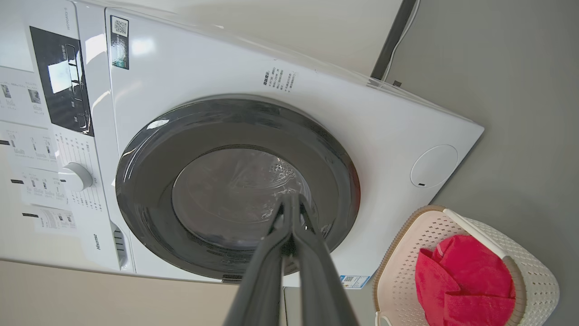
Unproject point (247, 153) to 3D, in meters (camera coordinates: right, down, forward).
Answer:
(-0.082, -0.022, 0.430)

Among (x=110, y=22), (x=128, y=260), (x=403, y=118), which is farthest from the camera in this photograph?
(x=128, y=260)

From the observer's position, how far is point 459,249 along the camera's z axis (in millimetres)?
390

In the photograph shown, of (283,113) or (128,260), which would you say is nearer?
(283,113)

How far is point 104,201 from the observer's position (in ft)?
1.455

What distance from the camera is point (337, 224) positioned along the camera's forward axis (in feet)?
1.558

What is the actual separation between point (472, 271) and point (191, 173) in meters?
0.533

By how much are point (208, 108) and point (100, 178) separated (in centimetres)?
28.5

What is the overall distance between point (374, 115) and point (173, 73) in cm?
32.8

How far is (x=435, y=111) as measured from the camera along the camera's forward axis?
15.23 inches

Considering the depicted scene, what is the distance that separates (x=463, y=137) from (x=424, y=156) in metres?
0.082

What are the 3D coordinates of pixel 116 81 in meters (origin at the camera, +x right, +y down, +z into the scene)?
(-0.259, -0.126, 0.322)

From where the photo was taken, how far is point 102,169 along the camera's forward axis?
0.403 metres

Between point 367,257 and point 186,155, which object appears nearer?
point 186,155

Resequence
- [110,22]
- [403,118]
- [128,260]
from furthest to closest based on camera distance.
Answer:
1. [128,260]
2. [403,118]
3. [110,22]

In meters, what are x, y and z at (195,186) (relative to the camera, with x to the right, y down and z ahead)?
(-0.194, 0.046, 0.455)

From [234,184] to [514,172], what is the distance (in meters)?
0.540

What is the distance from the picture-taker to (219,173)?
0.449 meters

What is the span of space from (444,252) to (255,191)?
39.7 centimetres

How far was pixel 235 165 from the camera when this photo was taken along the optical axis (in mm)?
443

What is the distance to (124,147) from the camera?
0.382m

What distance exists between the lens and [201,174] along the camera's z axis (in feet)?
1.445

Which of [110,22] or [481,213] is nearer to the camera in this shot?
[110,22]
